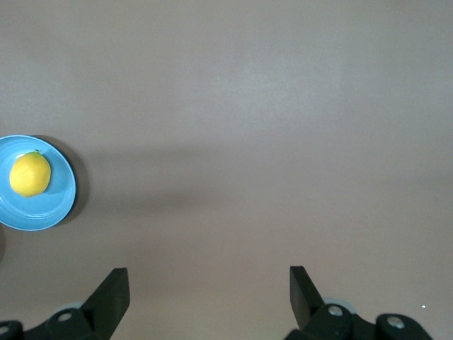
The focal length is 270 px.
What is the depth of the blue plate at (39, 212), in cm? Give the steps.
Actual span: about 19.1 cm
Edge pixels: (37, 138), (37, 229)
Span in the image = 229 - 138 = 91 px
Distance from the camera = focal length * actual span / span in the image = 270 * 19.1 / 91 = 56.7 cm
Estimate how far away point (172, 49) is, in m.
0.531
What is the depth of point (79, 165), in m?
0.570
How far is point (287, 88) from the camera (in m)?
0.550
